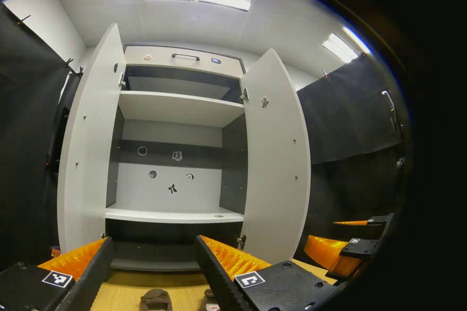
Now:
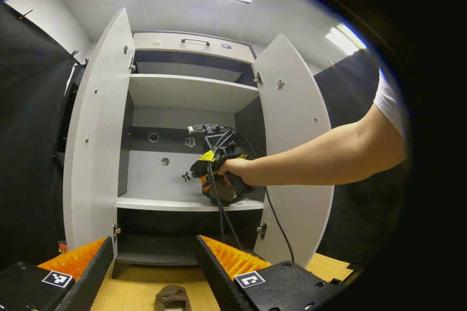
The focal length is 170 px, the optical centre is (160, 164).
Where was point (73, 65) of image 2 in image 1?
[67, 73]
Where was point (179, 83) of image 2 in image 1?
[167, 100]
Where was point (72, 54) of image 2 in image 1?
[67, 62]
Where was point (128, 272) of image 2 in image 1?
[115, 276]
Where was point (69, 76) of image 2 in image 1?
[63, 84]
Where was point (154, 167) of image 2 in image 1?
[142, 180]
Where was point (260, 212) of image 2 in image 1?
[240, 224]
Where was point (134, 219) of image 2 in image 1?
[121, 229]
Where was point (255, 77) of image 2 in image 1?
[242, 93]
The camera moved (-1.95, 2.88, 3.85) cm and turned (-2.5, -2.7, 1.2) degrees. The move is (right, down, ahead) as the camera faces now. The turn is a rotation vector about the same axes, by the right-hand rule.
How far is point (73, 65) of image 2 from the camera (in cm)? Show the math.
Same point in image 1: (67, 73)
Lens distortion: too large to triangulate
Estimated depth ≈ 93.2 cm
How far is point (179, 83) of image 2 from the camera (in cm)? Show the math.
Same point in image 1: (167, 100)
Lens distortion: too large to triangulate
Estimated depth ≈ 53.5 cm
